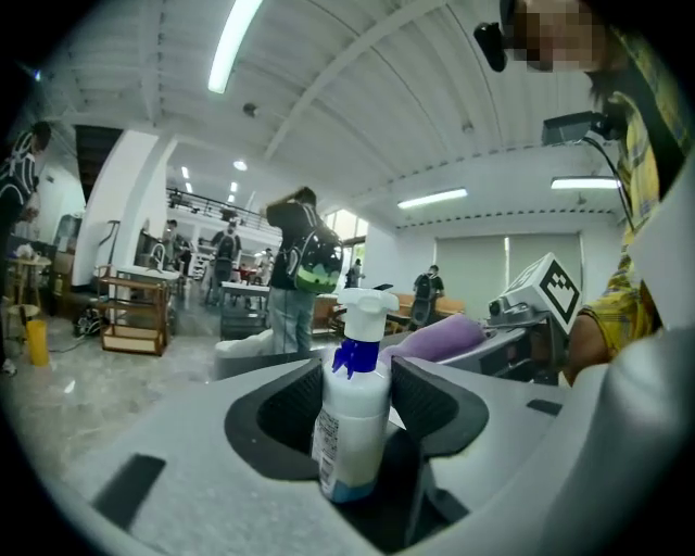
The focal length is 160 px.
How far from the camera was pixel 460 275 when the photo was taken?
359.8cm

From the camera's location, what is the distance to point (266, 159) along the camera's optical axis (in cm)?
200.8

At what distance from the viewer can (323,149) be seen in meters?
2.045

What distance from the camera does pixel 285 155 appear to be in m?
2.183

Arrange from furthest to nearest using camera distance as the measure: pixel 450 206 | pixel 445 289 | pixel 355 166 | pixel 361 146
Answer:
1. pixel 445 289
2. pixel 450 206
3. pixel 355 166
4. pixel 361 146

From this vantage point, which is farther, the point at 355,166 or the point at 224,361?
the point at 355,166

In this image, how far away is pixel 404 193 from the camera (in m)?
2.917

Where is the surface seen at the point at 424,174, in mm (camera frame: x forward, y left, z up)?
(2240, -1115, 1684)

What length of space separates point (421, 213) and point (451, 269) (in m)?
1.575

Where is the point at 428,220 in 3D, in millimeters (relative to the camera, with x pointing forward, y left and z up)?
(3941, -1939, 1539)

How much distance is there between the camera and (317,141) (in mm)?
1900

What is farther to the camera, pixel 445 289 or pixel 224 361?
pixel 445 289

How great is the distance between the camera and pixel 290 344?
1.126 meters

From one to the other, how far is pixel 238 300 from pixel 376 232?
443.2cm

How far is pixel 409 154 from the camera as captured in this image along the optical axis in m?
1.952

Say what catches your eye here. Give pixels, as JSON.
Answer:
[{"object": "upright soap dispenser", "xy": [352, 424]}]

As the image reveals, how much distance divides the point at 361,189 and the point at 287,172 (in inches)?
56.68

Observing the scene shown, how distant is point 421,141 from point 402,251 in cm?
318.4
